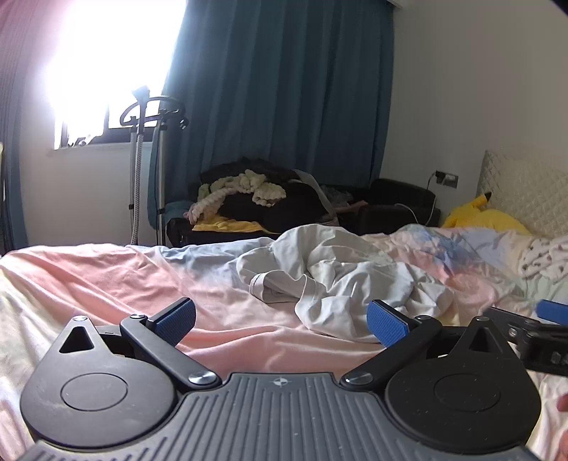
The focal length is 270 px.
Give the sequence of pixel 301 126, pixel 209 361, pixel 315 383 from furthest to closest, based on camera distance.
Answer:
pixel 301 126
pixel 209 361
pixel 315 383

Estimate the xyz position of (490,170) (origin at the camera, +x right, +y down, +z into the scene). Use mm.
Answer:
(1152, -376, 1100)

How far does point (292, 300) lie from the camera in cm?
43.7

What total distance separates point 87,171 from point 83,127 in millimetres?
301

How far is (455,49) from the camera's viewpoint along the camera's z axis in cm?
117.4

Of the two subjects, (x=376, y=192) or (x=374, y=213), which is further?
(x=376, y=192)

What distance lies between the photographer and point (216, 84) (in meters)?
1.332

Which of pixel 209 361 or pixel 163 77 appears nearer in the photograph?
pixel 209 361

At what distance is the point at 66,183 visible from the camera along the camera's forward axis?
118.0 centimetres

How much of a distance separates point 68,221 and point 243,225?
1.134 m

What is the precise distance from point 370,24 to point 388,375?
2.371 m

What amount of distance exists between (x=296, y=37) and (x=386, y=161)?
1.173 m

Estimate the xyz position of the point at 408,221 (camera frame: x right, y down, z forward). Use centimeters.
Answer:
(67.4, -9.2, 129.7)

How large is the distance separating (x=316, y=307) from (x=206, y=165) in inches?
53.07

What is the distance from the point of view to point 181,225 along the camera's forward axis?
1.175m

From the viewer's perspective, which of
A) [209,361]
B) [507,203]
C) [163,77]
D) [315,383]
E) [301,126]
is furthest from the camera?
[301,126]

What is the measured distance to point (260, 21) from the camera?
1260 mm

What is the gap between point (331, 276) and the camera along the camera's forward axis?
1.523 feet

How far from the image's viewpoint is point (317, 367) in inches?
10.60

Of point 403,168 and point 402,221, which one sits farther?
point 403,168

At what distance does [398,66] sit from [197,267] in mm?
2184

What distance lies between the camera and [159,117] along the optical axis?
1040 mm

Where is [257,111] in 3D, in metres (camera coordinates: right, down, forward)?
(-0.144, -0.785, 1.509)
